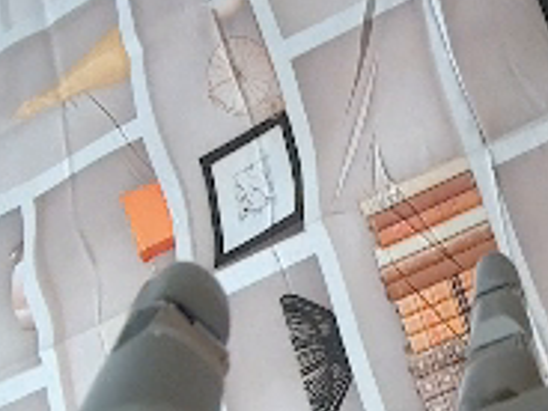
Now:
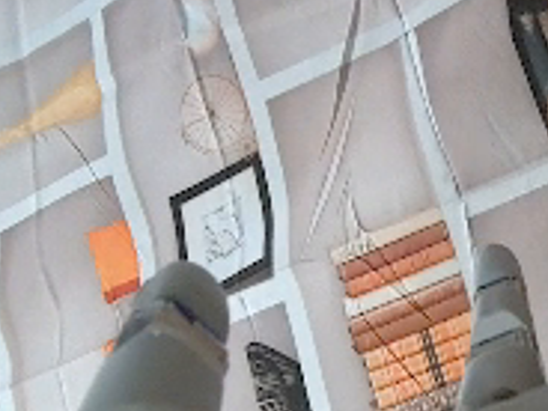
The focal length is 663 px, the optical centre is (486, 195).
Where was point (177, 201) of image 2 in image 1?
[206, 161]
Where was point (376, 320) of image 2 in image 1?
[407, 268]
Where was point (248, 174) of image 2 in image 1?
[276, 132]
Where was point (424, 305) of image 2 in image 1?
[453, 252]
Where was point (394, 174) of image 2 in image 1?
[420, 126]
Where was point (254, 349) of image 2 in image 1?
[289, 301]
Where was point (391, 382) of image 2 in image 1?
[424, 327]
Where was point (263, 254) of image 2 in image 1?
[294, 209]
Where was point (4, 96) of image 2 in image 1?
[31, 65]
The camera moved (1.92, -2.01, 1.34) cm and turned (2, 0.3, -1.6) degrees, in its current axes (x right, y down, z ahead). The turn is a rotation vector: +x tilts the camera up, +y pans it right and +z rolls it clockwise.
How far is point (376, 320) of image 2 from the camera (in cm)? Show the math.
Match in image 1: (407, 268)
Lens distortion: small, but non-square pixels can throw off triangulation
Estimated depth ≈ 55.2 cm
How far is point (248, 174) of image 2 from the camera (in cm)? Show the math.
Match in image 1: (276, 132)
Lens distortion: small
Corrected for the turn = (276, 132) rotated by (-2, -0.3, 1.6) degrees = (274, 149)
Shift in x = 274 - 248 = 26 px
Pixels from centre = 274 - 486 = -212 px
Depth = (focal length × move right - pixels from centre × move ahead) / shift = (663 × 1.92 - (-212) × 1.34) / 26 = (1272.96 - (-284.08)) / 26 = 1557.04 / 26 = 59.9 cm
